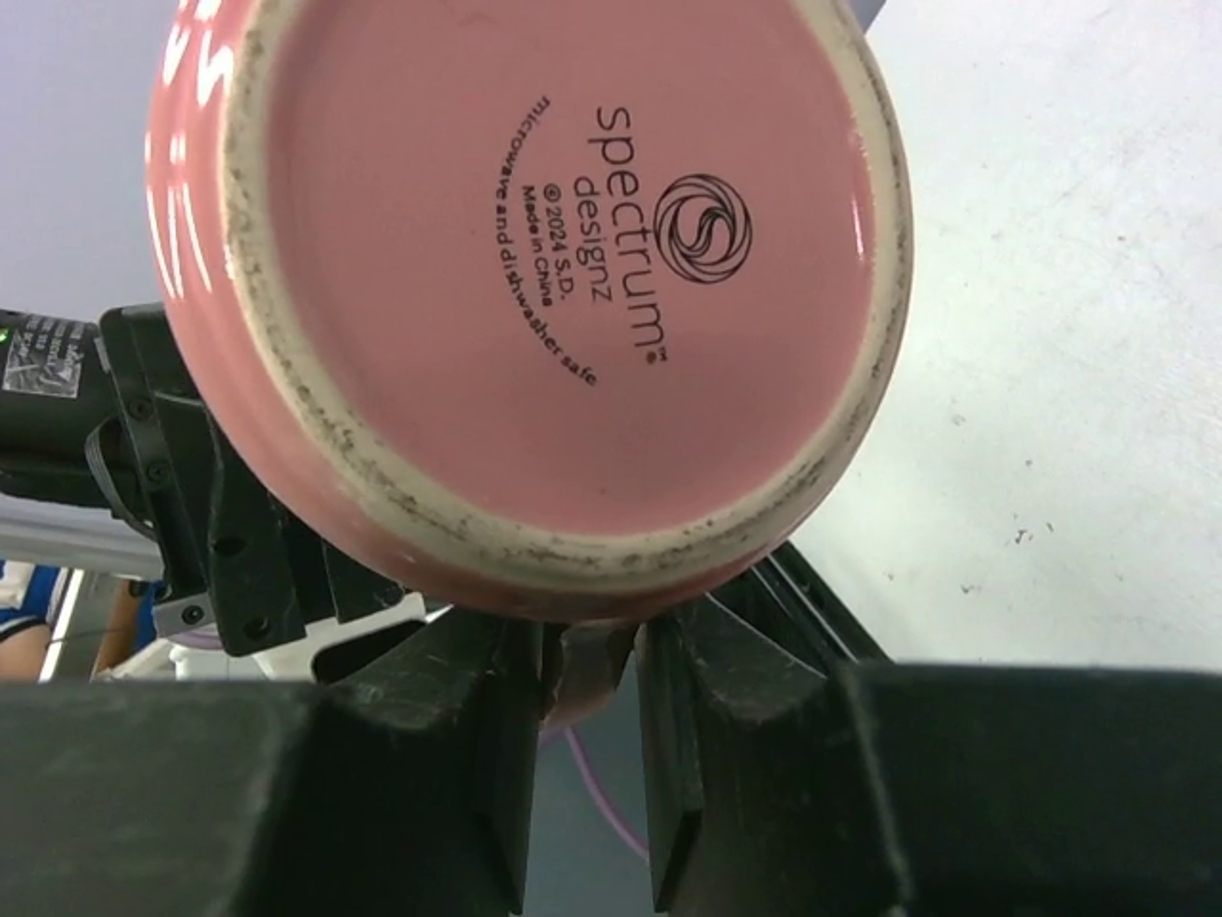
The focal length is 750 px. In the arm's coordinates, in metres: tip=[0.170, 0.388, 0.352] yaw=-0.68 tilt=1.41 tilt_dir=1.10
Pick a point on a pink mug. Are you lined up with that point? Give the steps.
Pink mug: at (537, 281)
Spot straight below the gripper: (1181, 696)
Error right in the picture ≈ 0.057 m (measured parallel to the ground, though from here the point appears left of the landing spot)
Error up in the picture ≈ 0.006 m
Picture right, in the arm's axes = (cos(yaw), sin(yaw)) = (cos(-0.68), sin(-0.68)) = (0.778, -0.629)
Picture up, in the arm's axes = (-sin(yaw), cos(yaw)) = (0.629, 0.778)
Move = error right × picture right + error up × picture up = 0.057 × (0.778, -0.629) + 0.006 × (0.629, 0.778) = (0.048, -0.031) m
New position = tip + move = (0.170, 0.388) + (0.048, -0.031) = (0.218, 0.357) m
Length of the move = √(0.048² + (-0.031)²) = 0.057 m
Lined up (within 0.02 m)? 0.057 ≥ 0.02, so no
